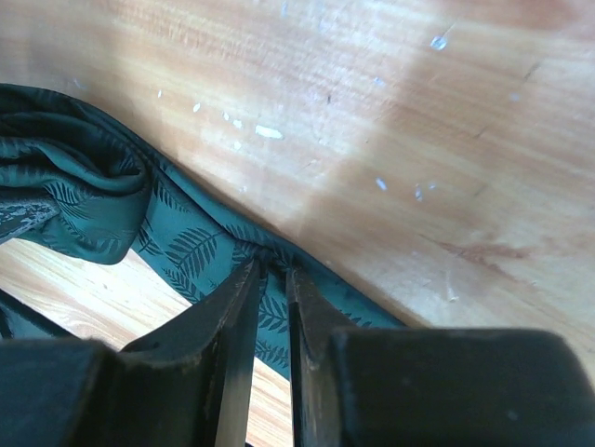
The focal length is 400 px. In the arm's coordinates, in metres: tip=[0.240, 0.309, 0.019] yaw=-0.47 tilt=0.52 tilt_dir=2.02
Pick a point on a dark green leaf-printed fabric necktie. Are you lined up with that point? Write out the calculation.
Dark green leaf-printed fabric necktie: pixel (21, 137)
Where the gripper would land: (271, 269)
Gap right in the image ≈ -0.074 m
Gap up in the image ≈ 0.051 m
Image right, in the arm's axes = (cos(yaw), sin(yaw)) = (cos(-0.47), sin(-0.47)) = (0.892, -0.453)
Image up, in the arm's axes = (-sin(yaw), cos(yaw)) = (0.453, 0.892)
Move = gap right * image right + gap up * image up = -0.074 * (0.892, -0.453) + 0.051 * (0.453, 0.892) = (-0.043, 0.079) m
Target = tip + move = (0.240, 0.309) + (-0.043, 0.079) = (0.197, 0.388) m
Length of the move = sqrt((-0.043)^2 + 0.079^2) = 0.090 m
Lined up (within 0.02 m)? 0.090 >= 0.02, so no
